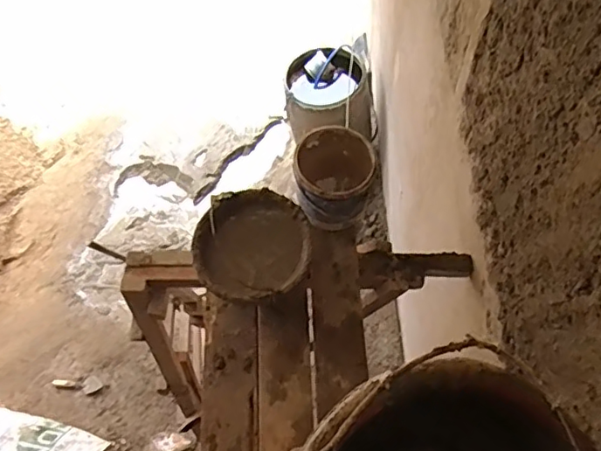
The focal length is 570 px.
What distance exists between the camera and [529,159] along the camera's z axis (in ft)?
3.24

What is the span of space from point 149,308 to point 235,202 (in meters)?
0.40

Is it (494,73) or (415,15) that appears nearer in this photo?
(494,73)

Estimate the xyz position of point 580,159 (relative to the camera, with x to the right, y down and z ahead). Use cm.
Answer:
(38.8, -9.1, 76.3)

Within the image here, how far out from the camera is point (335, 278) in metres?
1.32

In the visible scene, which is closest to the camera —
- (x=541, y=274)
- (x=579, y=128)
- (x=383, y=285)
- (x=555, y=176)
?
(x=579, y=128)

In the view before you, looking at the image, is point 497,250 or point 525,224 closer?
point 525,224

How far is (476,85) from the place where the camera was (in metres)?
1.27

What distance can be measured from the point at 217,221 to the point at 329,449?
91.4 centimetres

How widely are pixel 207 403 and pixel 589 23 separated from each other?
3.306 ft

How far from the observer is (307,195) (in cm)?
126.4

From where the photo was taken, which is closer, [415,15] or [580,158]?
[580,158]

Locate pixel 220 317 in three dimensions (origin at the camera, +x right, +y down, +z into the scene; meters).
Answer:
(-0.184, 0.213, 1.321)

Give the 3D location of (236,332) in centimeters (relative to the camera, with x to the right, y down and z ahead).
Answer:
(-14.4, 24.2, 128.8)

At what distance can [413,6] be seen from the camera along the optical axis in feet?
7.33

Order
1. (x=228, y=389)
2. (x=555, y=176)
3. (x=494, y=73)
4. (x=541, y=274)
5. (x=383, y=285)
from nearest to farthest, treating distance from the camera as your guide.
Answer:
(x=555, y=176), (x=541, y=274), (x=494, y=73), (x=228, y=389), (x=383, y=285)

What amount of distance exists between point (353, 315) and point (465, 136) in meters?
0.54

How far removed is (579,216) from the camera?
78.2cm

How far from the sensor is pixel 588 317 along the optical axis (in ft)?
2.51

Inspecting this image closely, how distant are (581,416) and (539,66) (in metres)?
0.55

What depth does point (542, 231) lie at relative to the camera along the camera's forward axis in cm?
94.9

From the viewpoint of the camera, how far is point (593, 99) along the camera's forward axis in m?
0.72

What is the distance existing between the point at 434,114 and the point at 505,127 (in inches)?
27.60
